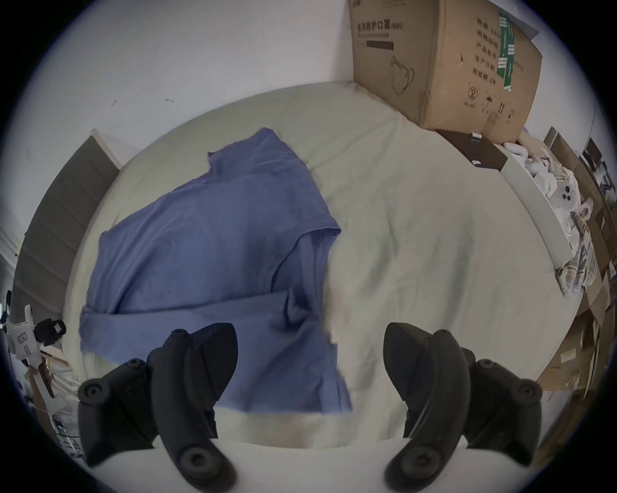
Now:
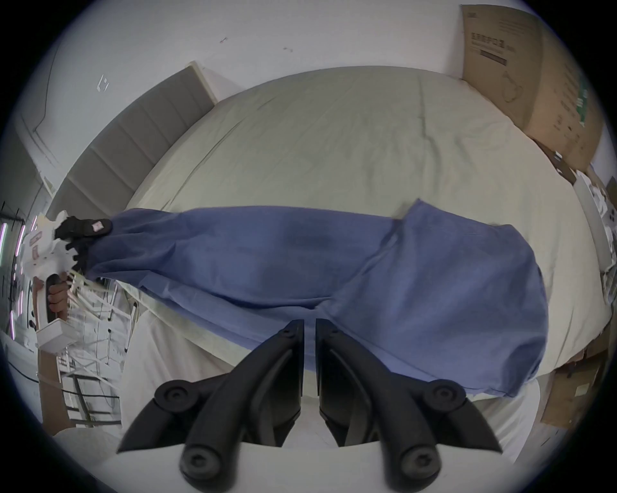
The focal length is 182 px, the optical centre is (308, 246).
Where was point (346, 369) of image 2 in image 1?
on the gripper
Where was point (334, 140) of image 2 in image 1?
[160, 249]
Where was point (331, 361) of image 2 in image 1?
on the gripper
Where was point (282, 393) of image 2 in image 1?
on the gripper
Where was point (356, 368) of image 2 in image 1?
on the gripper
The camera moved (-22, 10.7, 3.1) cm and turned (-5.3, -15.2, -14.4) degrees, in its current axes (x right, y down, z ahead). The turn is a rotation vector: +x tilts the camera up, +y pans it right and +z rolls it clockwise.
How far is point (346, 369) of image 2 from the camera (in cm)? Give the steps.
Same point in image 1: it moves with the camera, so can't triangulate
Depth by eye ≈ 6.3 cm
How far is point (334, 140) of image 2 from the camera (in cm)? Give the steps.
Same point in image 1: (160, 249)
Lens distortion: too large to triangulate
Depth by eye ≈ 27.9 cm
